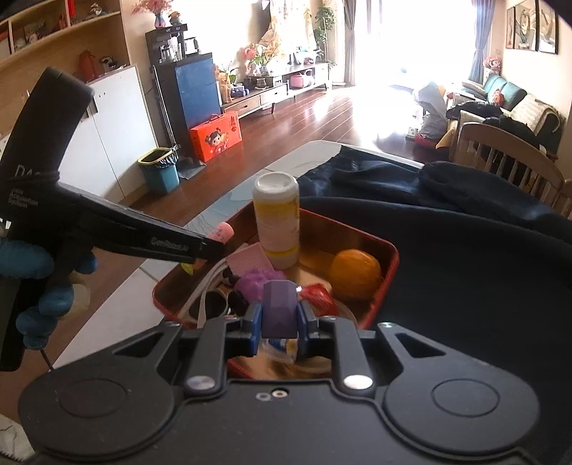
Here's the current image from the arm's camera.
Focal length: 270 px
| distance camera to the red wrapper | 9.4 inches |
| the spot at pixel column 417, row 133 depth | 85.9 inches |
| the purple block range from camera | 5.1 inches |
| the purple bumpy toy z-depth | 9.8 inches |
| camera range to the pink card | 11.7 inches |
